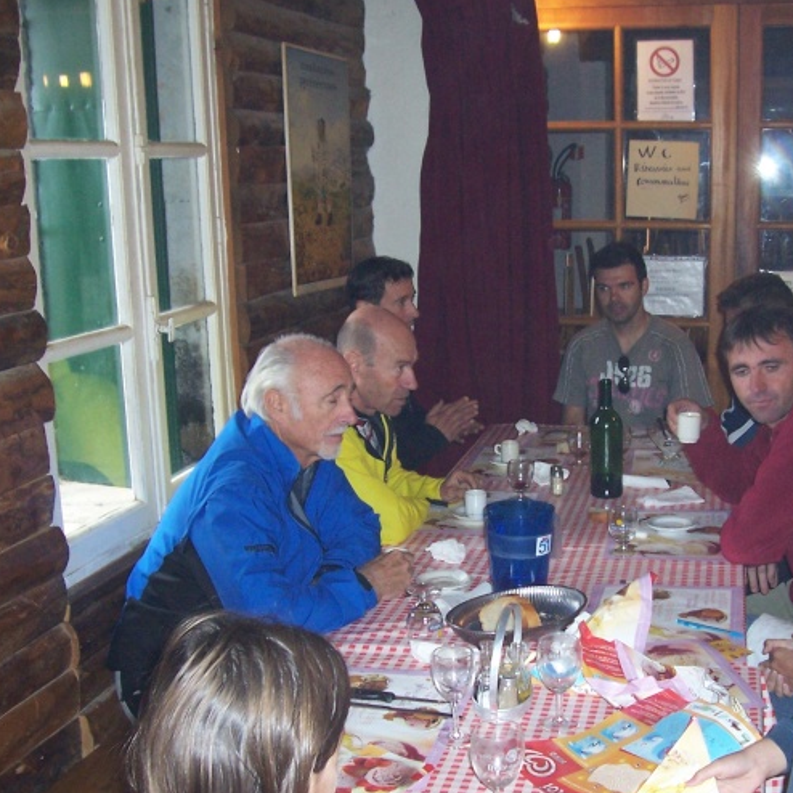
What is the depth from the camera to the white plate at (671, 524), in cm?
300.2
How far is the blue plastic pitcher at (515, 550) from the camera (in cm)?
244.1
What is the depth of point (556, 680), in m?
2.01
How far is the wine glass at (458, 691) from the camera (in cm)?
190.6
